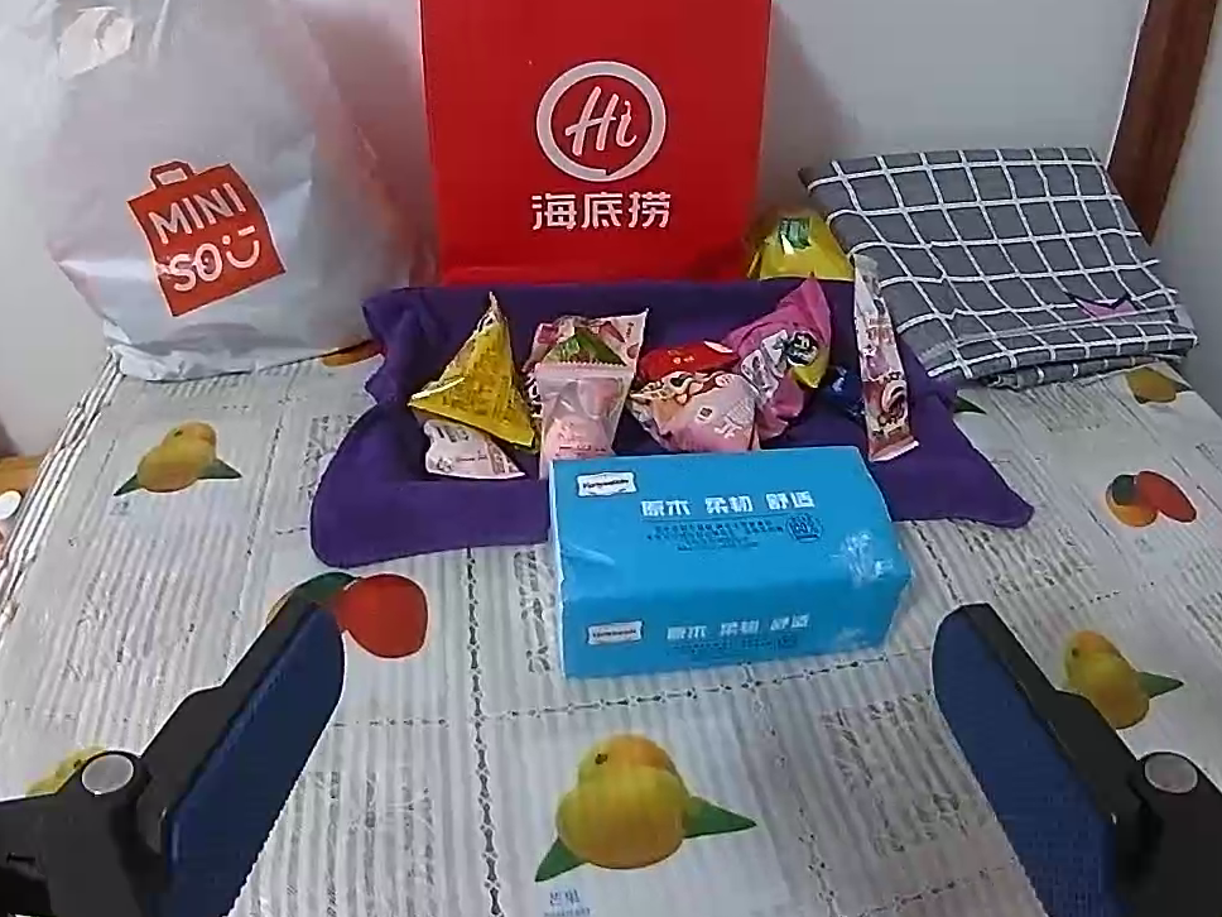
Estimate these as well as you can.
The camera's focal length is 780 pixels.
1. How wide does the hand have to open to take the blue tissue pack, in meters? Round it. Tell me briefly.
0.10 metres, roughly.
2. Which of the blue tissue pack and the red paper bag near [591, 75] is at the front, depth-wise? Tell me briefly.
The blue tissue pack.
